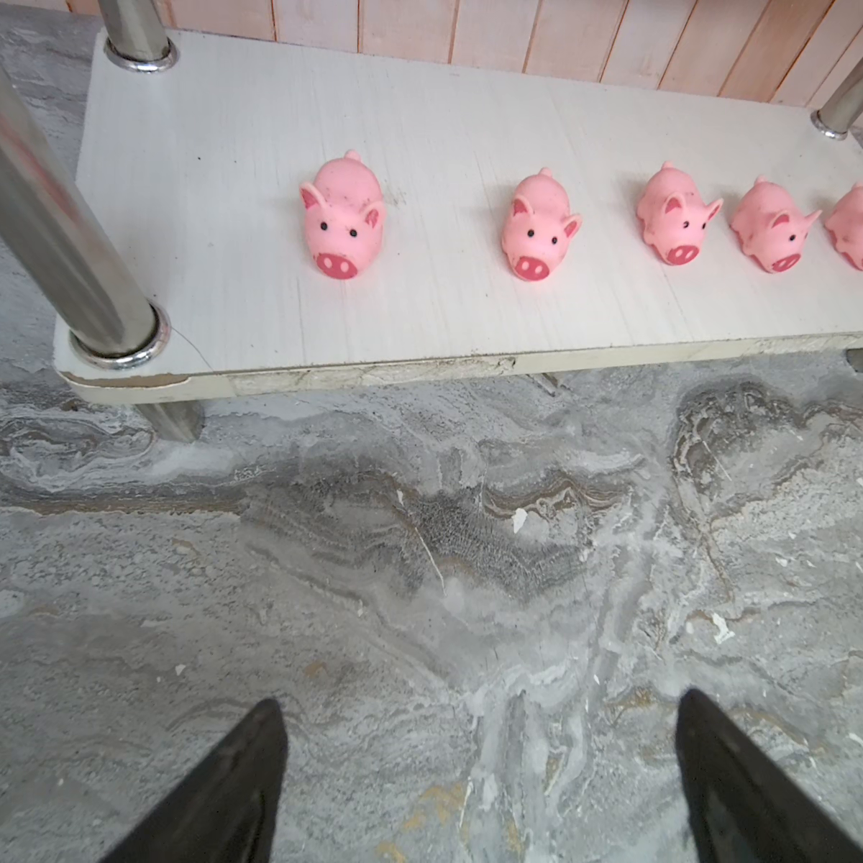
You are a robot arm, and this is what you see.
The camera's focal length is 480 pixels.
### Suppose the neighbour pig seen at [861, 226] gets packed so it sits right over the pink pig seen at [344, 205]. In the photo, does the neighbour pig seen at [861, 226] move left or right?
1: left 2: right
1

### To make the pink pig seen at [344, 205]'s bounding box enclose the neighbour pig seen at [861, 226] as well, do you extend it on the left or right side?
1: left 2: right
2

